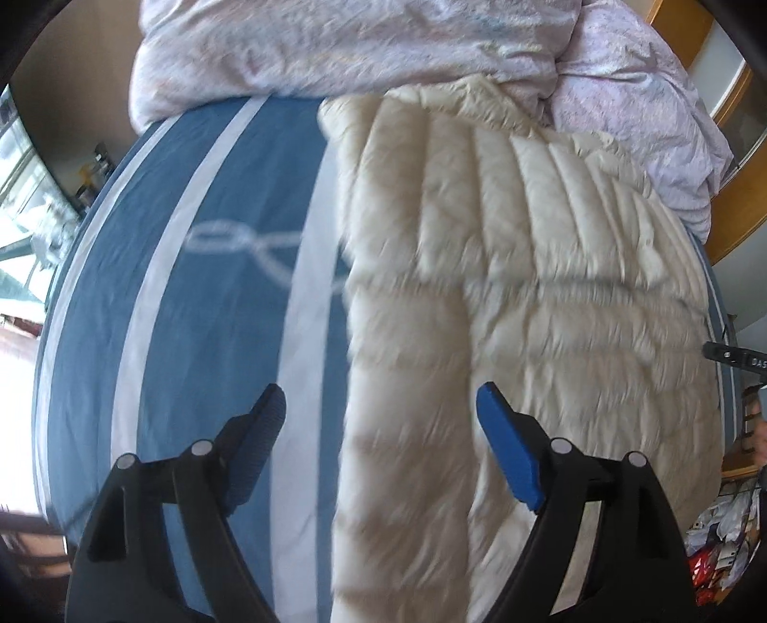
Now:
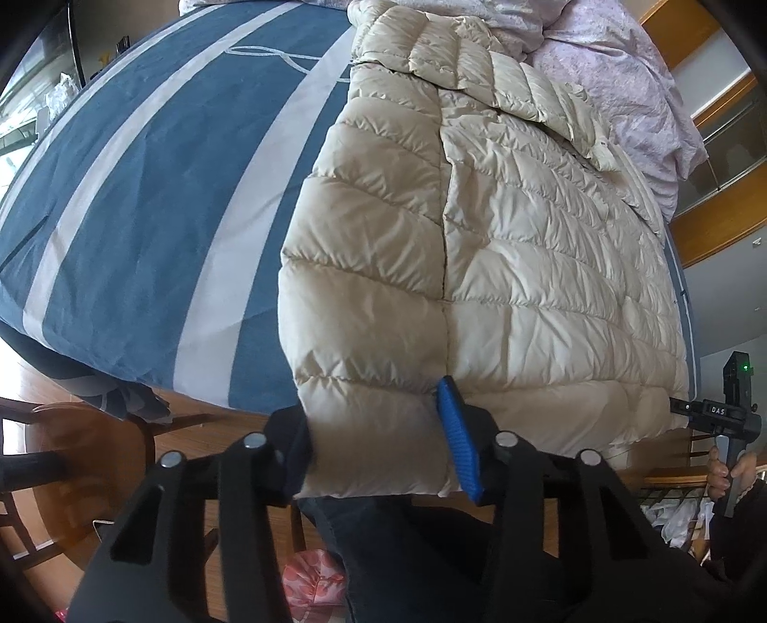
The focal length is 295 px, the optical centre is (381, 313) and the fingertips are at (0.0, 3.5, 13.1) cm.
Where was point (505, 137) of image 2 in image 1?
[548, 346]
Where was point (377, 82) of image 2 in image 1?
[383, 328]
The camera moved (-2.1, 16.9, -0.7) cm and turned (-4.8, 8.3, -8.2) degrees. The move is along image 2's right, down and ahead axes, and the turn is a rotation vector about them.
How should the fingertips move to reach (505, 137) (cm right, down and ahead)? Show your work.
In image 1: (548, 346)
Lens distortion: too large to triangulate
Estimated depth ~ 20.1 cm
Right of the camera ~ 10.4 cm
Down from the camera ~ -14.8 cm
From the fingertips = (right, down, depth) - fingertips = (10.4, -14.8, 20.1) - (0.0, 3.5, 13.1) = (10.4, -18.3, 7.0) cm
Is that point where the fingertips would close? no
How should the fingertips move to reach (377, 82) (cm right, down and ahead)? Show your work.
In image 1: (383, 328)
Lens distortion: too large to triangulate
Estimated depth ~ 17.6 cm
Right of the camera ~ -0.3 cm
Down from the camera ~ -17.8 cm
From the fingertips = (right, down, depth) - fingertips = (-0.3, -17.8, 17.6) - (0.0, 3.5, 13.1) = (-0.3, -21.3, 4.5) cm
Is that point where the fingertips would close? no
